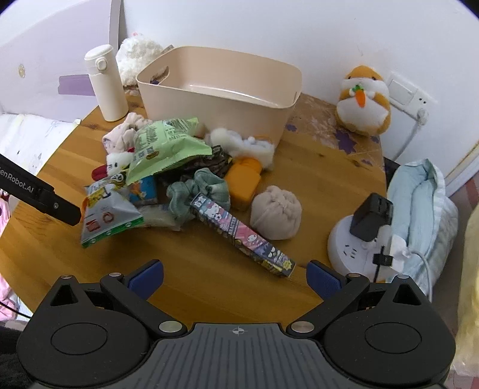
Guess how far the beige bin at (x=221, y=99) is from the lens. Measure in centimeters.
The beige bin at (x=221, y=99) sits about 30 centimeters away.
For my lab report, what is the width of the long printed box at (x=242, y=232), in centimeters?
Around 3 centimeters across.
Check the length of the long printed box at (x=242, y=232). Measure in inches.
Roughly 6 inches.
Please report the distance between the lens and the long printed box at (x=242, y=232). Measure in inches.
It's 11 inches away.
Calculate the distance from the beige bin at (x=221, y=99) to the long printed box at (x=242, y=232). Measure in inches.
The distance is about 8 inches.
